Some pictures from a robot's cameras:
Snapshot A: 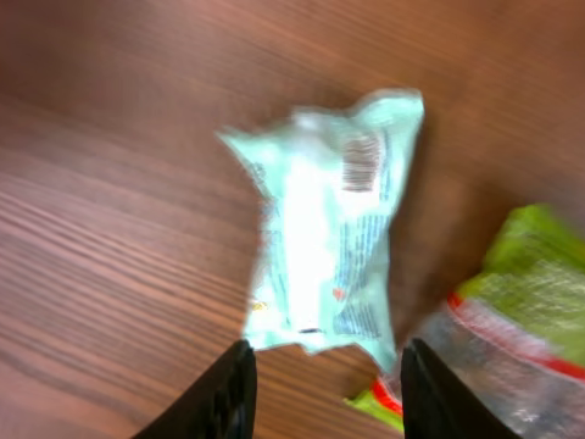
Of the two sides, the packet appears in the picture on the right.
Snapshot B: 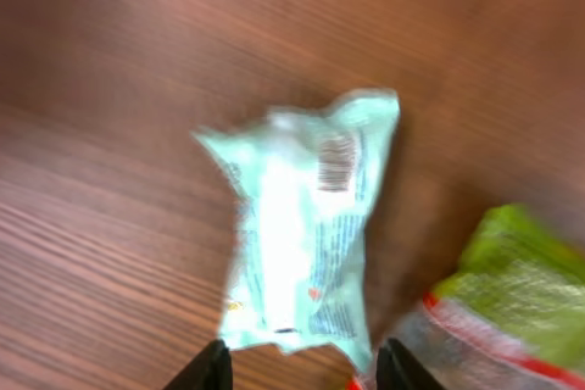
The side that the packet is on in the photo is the right.
